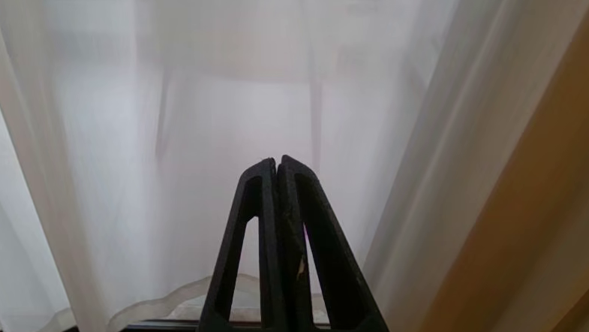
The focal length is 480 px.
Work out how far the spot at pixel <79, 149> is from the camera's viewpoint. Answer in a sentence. The range from the camera to the spot at pixel <79, 149> is 65.9 cm.
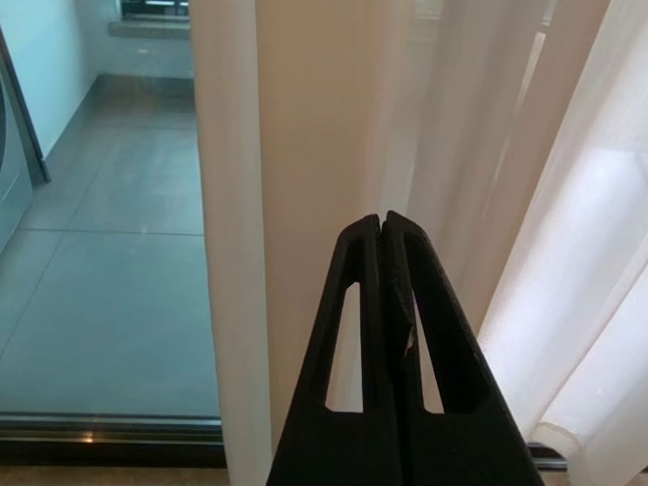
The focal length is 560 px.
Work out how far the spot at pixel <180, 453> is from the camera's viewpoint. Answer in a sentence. The range from the camera to the spot at pixel <180, 453> is 105.5 cm.
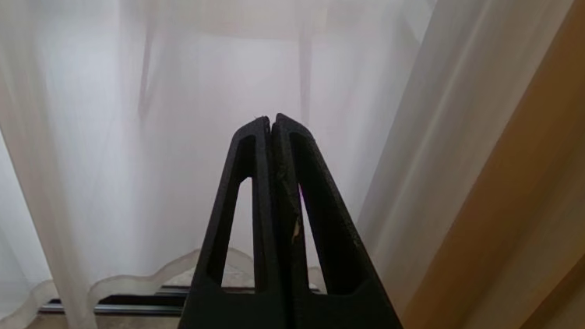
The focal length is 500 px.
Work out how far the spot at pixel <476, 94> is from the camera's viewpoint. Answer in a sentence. The range from the camera to the spot at pixel <476, 94> is 63.3 cm.
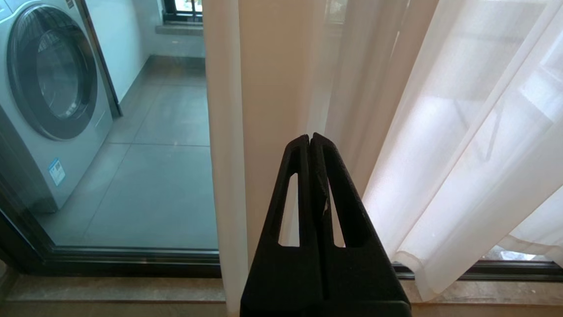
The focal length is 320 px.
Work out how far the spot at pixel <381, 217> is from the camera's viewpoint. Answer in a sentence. The range from the camera to the spot at pixel <381, 217> is 80.5 cm.
